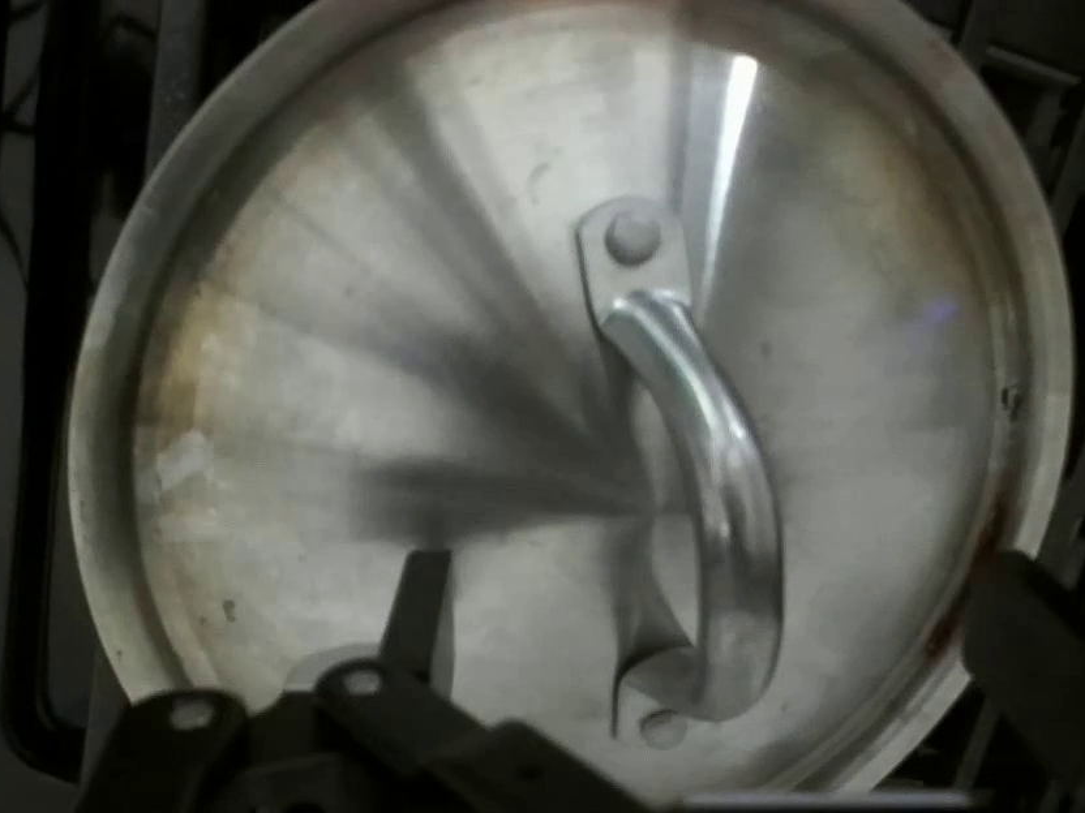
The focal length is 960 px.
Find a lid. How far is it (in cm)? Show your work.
Location: (385, 382)
Endpoints: (74, 399), (1068, 399)
Size in the image = 1068 - 74 = 994 px
Real size ≈ 18.9 cm
Distance from the camera = focal length × real size / size in the image = 960 × 18.9 / 994 = 18.3 cm
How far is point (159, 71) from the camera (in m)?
0.210
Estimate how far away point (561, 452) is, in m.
0.176
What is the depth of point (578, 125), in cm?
16.7
